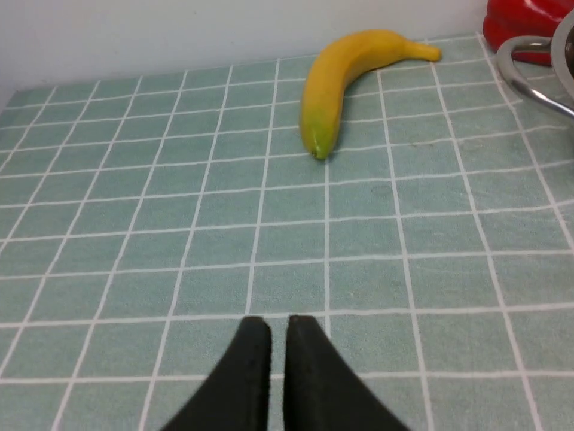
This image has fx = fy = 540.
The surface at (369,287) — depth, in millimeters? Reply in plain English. The surface at (369,287) appears at a camera distance of 318 millimeters.
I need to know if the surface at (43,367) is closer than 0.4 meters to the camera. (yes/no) yes
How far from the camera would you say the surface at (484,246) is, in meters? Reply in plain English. The camera sees the surface at (484,246) at a depth of 0.330 meters.
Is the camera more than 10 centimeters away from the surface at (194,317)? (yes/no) yes
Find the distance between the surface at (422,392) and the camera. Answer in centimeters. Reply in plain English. Relative to the camera, the surface at (422,392) sits at a depth of 26.8 centimeters.
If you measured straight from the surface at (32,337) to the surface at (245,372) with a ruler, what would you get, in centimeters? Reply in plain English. Going straight from the surface at (32,337) to the surface at (245,372) covers 28.0 centimeters.
